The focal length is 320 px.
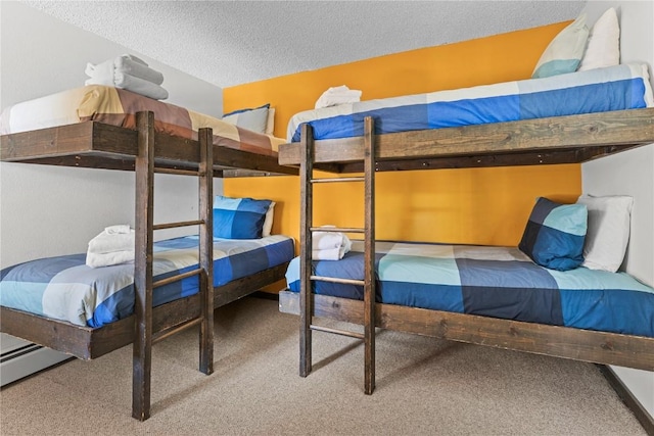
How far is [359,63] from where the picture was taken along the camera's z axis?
3246 mm

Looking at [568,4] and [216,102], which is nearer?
[568,4]

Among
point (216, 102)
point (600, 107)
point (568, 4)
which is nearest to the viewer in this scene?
point (600, 107)

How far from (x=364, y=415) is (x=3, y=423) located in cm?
185

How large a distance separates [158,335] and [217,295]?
485 mm

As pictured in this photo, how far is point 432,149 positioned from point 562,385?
5.36ft

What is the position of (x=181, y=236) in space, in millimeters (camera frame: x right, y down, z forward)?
(-1555, 196, 3408)

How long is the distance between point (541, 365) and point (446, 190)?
150cm

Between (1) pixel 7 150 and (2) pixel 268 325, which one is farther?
(2) pixel 268 325

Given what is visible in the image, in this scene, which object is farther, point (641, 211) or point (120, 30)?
point (120, 30)

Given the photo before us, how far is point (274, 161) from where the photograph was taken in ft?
9.64

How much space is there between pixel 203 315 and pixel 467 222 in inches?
89.8

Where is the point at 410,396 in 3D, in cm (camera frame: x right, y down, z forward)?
(48, 103, 183)

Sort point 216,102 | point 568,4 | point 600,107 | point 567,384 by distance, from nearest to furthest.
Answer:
point 600,107, point 567,384, point 568,4, point 216,102

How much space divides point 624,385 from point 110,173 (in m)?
3.90

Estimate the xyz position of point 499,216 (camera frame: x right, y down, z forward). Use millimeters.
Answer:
(1494, -9, 2770)

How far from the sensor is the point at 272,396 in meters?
1.83

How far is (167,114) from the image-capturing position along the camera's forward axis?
77.5 inches

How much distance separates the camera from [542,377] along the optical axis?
6.62 feet

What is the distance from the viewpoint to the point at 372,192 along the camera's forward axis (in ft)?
6.10

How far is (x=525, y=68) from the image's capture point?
270cm

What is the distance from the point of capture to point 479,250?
7.95ft

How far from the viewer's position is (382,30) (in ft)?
8.73
